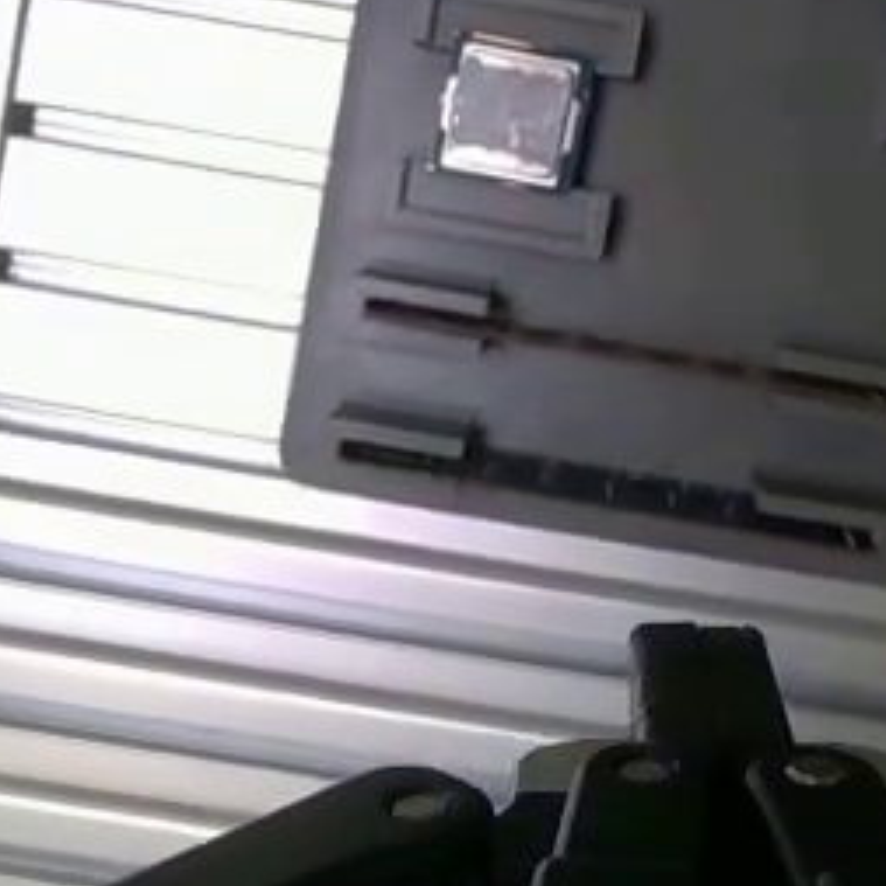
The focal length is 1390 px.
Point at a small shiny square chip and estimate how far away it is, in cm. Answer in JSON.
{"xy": [516, 103], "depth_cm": 35.1}
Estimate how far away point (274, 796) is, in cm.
37.2
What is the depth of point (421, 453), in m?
0.344
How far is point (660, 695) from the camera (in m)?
0.135
